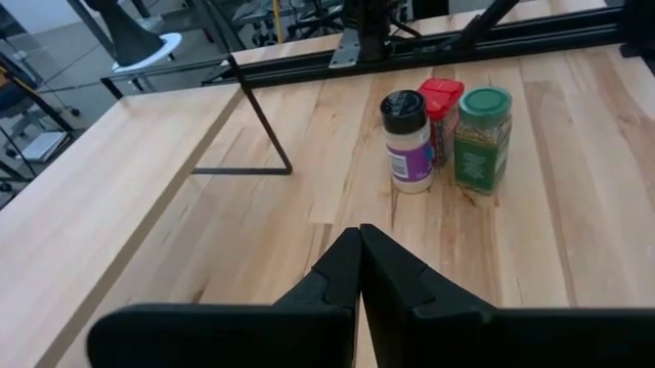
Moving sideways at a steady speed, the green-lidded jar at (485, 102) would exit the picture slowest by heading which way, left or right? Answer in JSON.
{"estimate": "left"}
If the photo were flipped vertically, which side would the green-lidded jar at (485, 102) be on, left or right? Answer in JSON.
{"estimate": "right"}
